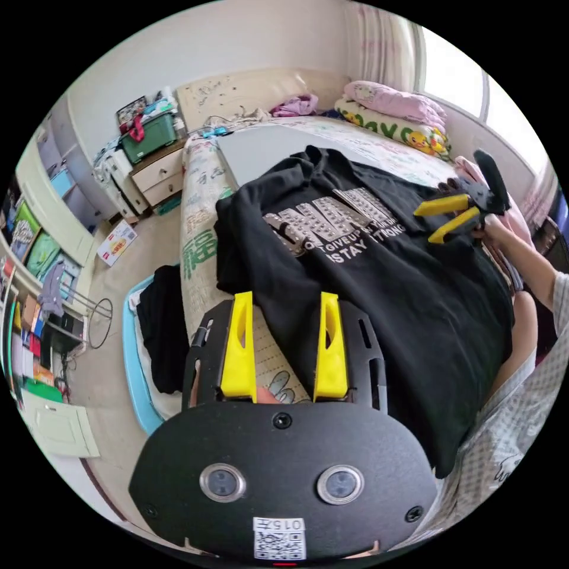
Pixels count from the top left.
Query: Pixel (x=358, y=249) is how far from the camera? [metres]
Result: 0.264 metres
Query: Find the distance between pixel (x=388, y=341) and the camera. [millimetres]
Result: 187 millimetres
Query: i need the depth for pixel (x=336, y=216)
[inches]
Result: 12.1 inches
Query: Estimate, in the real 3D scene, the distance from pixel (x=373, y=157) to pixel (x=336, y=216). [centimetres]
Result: 54.9 centimetres
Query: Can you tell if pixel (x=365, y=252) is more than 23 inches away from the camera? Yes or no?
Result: no
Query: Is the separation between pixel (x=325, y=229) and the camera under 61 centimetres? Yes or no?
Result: yes
